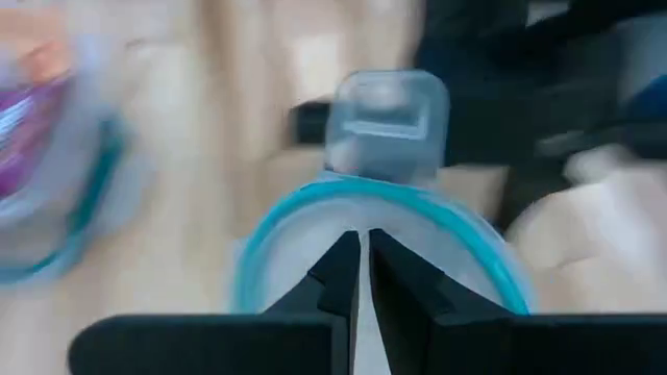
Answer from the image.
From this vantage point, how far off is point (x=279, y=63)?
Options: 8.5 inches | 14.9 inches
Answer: 8.5 inches
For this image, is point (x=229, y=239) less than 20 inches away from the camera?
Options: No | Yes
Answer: Yes
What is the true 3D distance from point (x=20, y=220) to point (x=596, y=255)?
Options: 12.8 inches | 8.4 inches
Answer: 12.8 inches
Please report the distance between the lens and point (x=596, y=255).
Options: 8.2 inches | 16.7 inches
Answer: 8.2 inches
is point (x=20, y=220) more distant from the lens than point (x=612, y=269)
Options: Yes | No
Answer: No
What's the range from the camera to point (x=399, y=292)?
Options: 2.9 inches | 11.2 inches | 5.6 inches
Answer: 2.9 inches
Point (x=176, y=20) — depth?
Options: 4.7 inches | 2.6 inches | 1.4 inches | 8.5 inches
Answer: 8.5 inches
